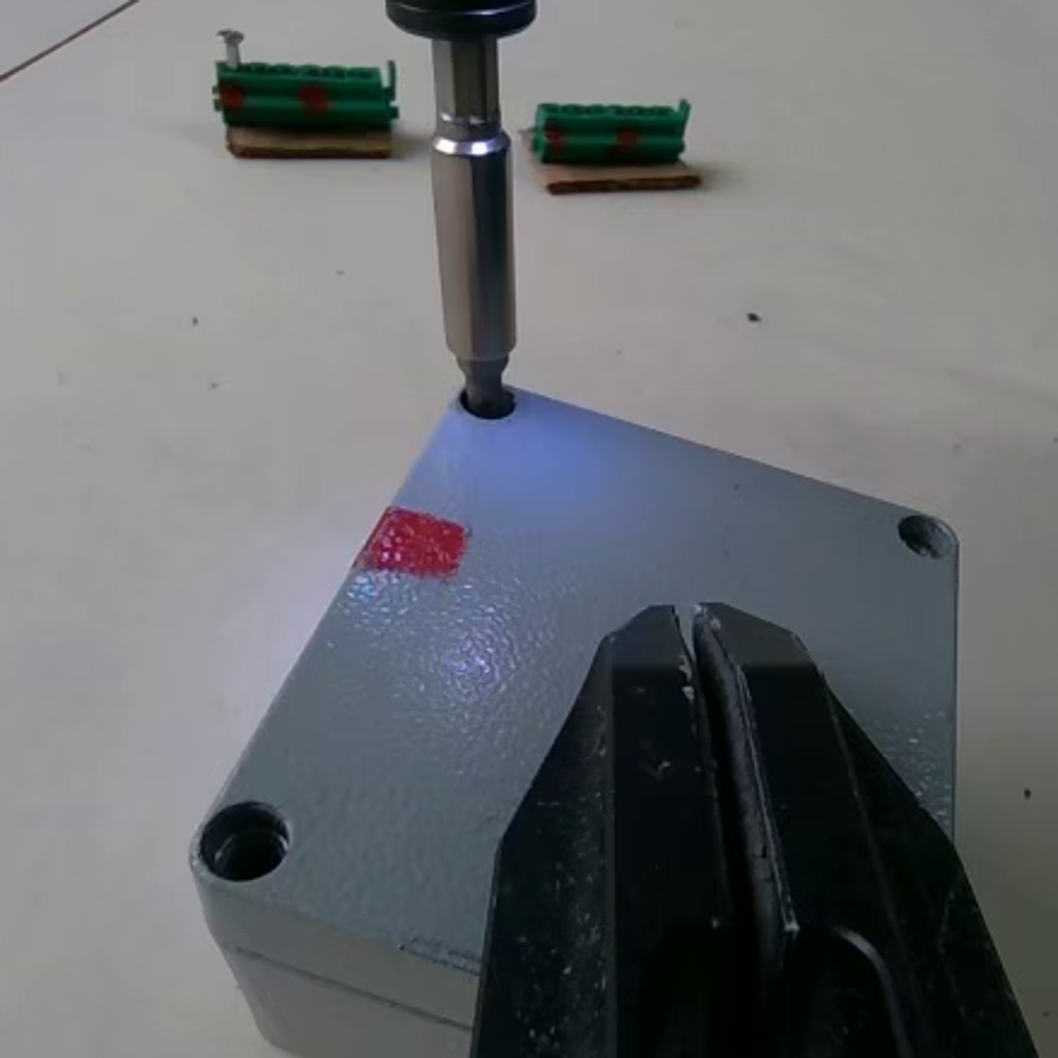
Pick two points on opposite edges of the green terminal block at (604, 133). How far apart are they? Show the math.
Actual size ≈ 4.5 cm
Edges: (533, 136), (682, 131)
Size in the image = √((682 − 533)² + (136 − 131)²) = 149 px
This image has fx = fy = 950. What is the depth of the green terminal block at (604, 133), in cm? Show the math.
Distance = focal length × actual size / size in the image = 950 × 4.5 / 149 = 28.7 cm
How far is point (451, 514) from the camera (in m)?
0.119
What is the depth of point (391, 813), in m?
0.094
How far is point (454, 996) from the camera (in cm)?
9.1
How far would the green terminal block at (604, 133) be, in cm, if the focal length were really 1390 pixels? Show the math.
Distance = focal length × actual size / size in the image = 1390 × 4.5 / 149 = 42.0 cm
